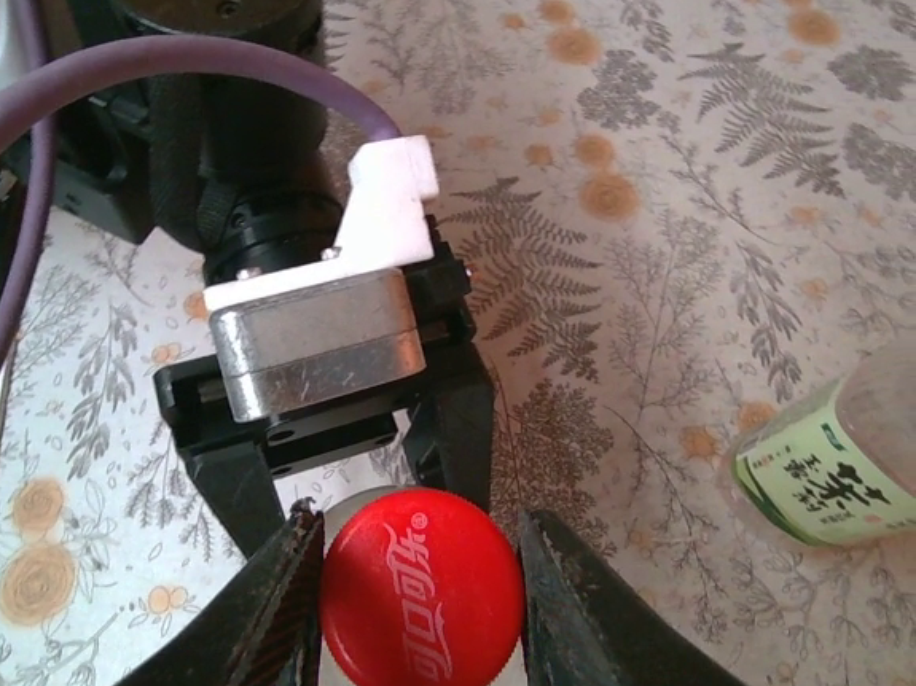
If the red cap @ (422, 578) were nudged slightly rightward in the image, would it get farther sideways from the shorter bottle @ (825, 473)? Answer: no
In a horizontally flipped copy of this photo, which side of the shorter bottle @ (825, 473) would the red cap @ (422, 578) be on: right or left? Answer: right
